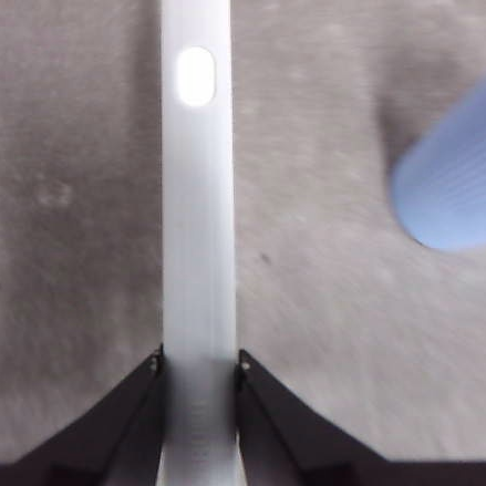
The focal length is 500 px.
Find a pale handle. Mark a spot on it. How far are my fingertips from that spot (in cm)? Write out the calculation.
Where the fingertips would meet: pixel (199, 367), depth ≈ 13.3 cm
Pale handle: pixel (199, 276), depth ≈ 11.7 cm
Ahead = object depth − fingertip depth = 11.7 − 13.3 = -1.6 cm
Right of the fingertips ≈ 0.0 cm
Down from the fingertips ≈ -2.5 cm
Total distance = √(ahead² + right² + down²) = √((-1.6)² + 0.0² + (-2.5)²) = 3.0 cm
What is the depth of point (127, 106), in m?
0.241
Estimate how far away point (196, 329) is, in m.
0.117
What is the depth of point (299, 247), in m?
0.246
